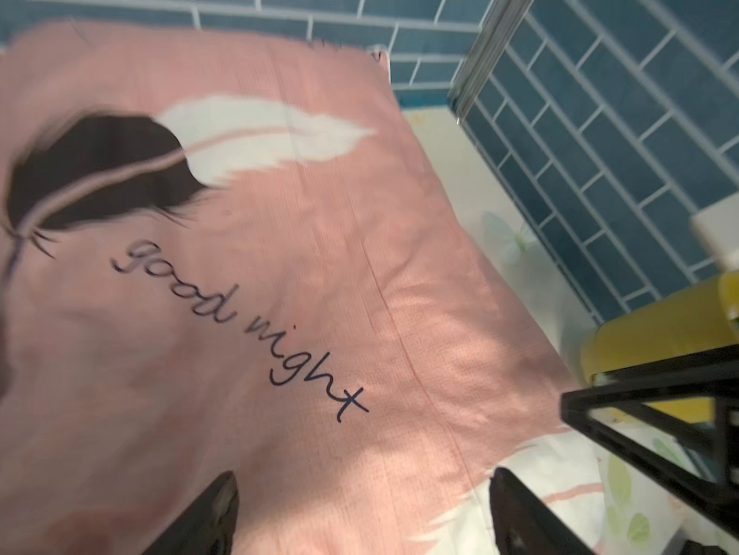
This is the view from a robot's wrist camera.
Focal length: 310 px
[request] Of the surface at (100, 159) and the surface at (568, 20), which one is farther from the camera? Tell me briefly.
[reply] The surface at (568, 20), by depth.
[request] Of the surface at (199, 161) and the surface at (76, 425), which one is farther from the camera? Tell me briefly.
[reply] The surface at (199, 161), by depth.
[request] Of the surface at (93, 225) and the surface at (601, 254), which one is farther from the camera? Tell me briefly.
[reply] The surface at (601, 254), by depth.
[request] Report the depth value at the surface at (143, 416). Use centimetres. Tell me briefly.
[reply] It's 15.2 centimeters away.
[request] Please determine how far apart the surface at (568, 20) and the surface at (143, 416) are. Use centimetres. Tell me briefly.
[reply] Just about 58.9 centimeters.
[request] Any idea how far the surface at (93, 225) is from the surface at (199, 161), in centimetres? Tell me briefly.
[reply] I'd say 7.7 centimeters.
